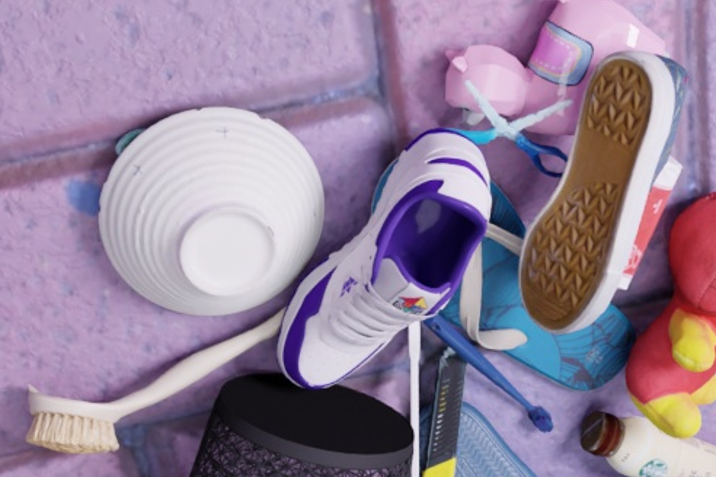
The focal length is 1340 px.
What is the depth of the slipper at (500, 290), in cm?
112.1
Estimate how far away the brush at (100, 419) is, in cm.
109.3
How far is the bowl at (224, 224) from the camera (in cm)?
102.1
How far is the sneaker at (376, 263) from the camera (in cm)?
102.4
